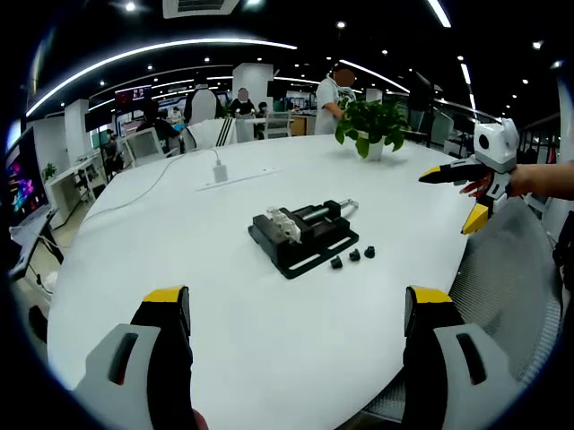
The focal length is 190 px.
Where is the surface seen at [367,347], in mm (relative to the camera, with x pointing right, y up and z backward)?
(80, -149, -155)

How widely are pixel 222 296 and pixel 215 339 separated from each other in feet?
0.205

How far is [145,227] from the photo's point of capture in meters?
0.330

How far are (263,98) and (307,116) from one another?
180.5cm

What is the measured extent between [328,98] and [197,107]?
1628mm

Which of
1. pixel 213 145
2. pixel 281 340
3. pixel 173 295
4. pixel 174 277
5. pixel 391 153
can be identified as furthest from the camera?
pixel 213 145

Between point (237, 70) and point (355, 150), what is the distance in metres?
5.820

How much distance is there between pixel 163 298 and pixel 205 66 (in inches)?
267.62

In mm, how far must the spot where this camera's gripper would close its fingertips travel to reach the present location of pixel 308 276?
140

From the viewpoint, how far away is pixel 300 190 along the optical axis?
19.52 inches

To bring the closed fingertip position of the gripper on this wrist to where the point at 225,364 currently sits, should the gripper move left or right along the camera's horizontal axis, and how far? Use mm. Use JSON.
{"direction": "left", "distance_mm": 73}

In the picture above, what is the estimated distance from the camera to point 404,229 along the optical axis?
34.4cm

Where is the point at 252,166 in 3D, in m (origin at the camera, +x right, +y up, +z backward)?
(-0.153, 0.163, -0.682)

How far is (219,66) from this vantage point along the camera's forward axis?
4506mm

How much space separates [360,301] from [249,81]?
249.10 inches

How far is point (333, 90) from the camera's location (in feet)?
4.900

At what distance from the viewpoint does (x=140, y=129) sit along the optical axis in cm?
154.2

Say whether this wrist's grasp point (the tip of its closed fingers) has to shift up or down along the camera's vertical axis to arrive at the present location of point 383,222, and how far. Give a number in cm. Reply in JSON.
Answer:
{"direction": "up", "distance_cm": 3.2}

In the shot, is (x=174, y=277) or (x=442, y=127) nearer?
(x=174, y=277)

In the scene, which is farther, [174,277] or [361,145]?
[361,145]

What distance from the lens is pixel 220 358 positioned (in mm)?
141

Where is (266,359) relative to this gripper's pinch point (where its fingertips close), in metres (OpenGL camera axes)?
(-0.031, -0.093, -0.032)

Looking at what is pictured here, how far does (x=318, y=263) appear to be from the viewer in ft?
0.877

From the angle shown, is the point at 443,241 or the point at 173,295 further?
the point at 443,241

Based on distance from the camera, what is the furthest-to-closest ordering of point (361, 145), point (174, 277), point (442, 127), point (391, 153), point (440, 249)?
1. point (442, 127)
2. point (391, 153)
3. point (361, 145)
4. point (440, 249)
5. point (174, 277)

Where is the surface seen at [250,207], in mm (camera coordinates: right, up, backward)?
(-96, 6, -414)

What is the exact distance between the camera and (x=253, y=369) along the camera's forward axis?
136mm
